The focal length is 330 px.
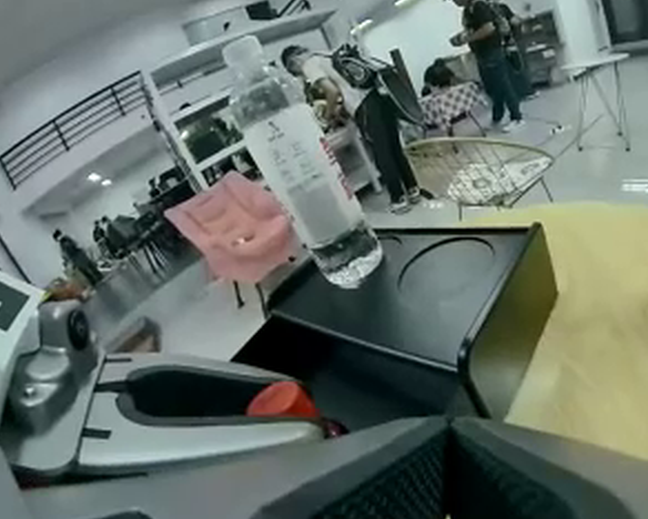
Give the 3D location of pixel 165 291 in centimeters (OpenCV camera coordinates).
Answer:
(-160.9, 31.6, 349.9)

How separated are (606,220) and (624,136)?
2.587m

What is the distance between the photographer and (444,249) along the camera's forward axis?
27.7cm

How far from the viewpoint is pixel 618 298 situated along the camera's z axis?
0.199 meters

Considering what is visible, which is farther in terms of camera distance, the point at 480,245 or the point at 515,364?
the point at 480,245

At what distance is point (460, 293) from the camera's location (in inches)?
8.59

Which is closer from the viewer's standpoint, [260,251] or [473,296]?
[473,296]

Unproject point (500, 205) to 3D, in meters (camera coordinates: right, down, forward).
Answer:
(0.591, -0.192, 1.025)

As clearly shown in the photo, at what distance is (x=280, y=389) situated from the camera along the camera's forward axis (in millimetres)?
174

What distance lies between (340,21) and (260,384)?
4.191m

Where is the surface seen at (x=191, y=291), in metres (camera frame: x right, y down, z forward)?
(-1.366, 0.324, 3.598)

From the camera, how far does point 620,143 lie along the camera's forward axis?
1.758 m

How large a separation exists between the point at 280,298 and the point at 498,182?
1030 mm

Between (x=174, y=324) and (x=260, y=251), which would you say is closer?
(x=260, y=251)

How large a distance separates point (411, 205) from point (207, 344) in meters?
1.898

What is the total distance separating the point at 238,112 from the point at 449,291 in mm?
213

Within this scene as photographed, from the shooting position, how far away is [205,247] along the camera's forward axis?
2.459 meters

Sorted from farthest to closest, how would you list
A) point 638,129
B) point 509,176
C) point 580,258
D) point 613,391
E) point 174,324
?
point 174,324 → point 638,129 → point 509,176 → point 580,258 → point 613,391

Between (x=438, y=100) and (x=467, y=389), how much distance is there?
3.641 m

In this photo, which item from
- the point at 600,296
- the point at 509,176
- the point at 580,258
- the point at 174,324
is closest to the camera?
the point at 600,296

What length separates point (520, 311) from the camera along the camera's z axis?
196 mm

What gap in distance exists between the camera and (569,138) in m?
2.253

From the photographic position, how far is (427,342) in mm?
199
